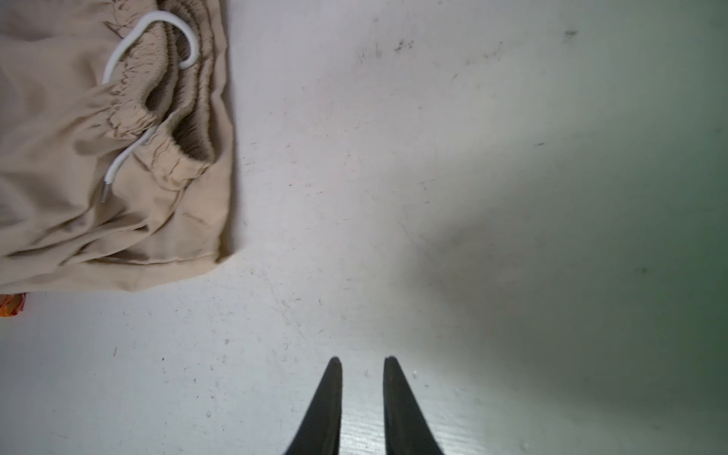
[request] What's the along-axis gap between the gripper tips and the drawstring?
A) 19.9cm
B) 9.8cm
[reply] A
[request] Side of the drawstring with respect to the end effector: left or right?
A) right
B) left
[reply] B
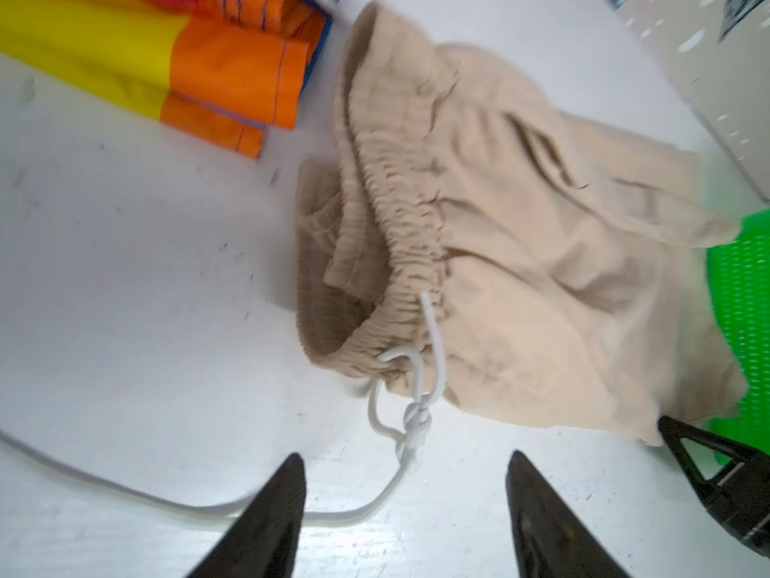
[request] What's the along-axis gap between the gripper tips and the drawstring near (213, 518)?
A) 5.2cm
B) 2.9cm
[reply] B
[request] Side of the drawstring near (213, 518) with respect to the end effector: left or right?
A) right
B) left
[reply] B
